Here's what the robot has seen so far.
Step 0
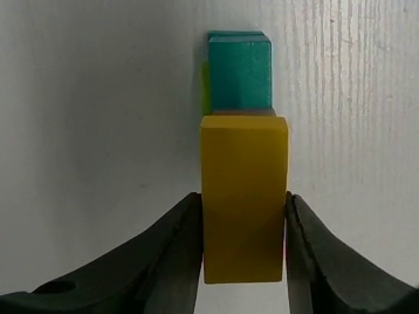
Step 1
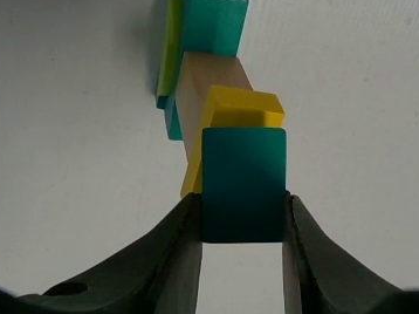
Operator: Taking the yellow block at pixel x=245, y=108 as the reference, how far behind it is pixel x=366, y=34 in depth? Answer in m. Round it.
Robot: 0.10 m
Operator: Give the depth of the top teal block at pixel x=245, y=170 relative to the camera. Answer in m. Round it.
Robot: 0.14 m
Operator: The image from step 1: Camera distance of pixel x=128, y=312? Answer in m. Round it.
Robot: 0.06 m
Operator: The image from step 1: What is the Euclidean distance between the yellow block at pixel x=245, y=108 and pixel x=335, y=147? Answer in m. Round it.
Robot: 0.16 m
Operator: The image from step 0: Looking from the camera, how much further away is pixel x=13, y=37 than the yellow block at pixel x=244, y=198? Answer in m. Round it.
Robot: 0.08 m
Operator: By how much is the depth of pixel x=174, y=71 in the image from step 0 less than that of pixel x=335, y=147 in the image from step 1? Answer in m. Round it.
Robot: 0.08 m
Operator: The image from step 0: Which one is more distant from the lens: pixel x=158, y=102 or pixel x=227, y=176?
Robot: Pixel x=158, y=102
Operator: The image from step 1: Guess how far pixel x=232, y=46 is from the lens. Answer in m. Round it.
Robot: 0.20 m
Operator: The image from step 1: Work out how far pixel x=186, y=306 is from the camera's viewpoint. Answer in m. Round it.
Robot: 0.10 m
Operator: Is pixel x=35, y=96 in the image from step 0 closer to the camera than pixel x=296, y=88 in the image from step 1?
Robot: Yep
